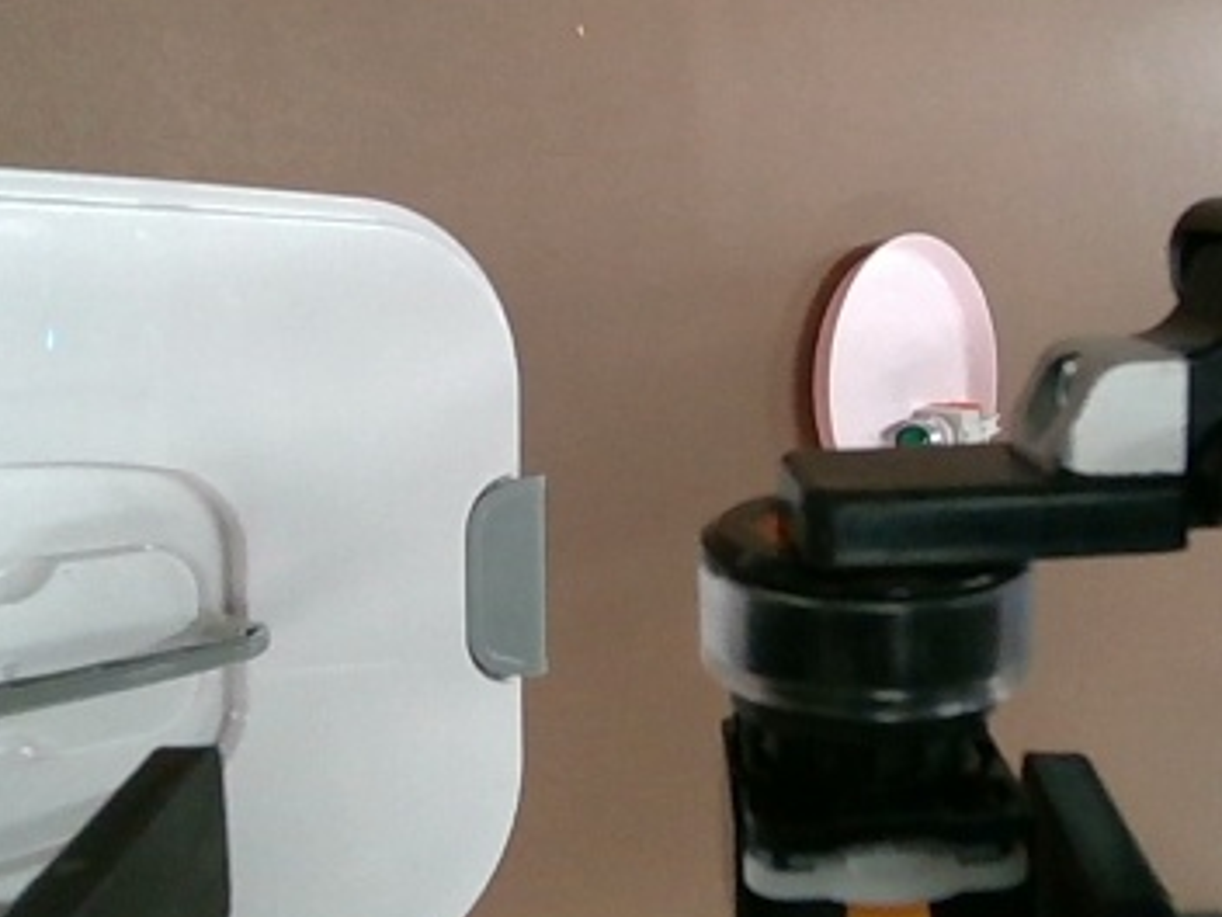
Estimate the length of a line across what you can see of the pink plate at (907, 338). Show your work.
Actual size ≈ 10.7 cm
Edge pixels: (874, 250), (914, 409)
Apparent size = √((914 − 874)² + (409 − 250)²) = 164 px
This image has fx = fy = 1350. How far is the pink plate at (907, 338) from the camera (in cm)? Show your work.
Distance from the camera = focal length × actual size / apparent size = 1350 × 10.7 / 164 = 88.1 cm
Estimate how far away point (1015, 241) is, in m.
0.963
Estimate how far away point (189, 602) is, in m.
0.354
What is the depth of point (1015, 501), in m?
0.175
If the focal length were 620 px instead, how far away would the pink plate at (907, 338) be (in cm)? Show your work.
Distance from the camera = focal length × actual size / apparent size = 620 × 10.7 / 164 = 40.5 cm
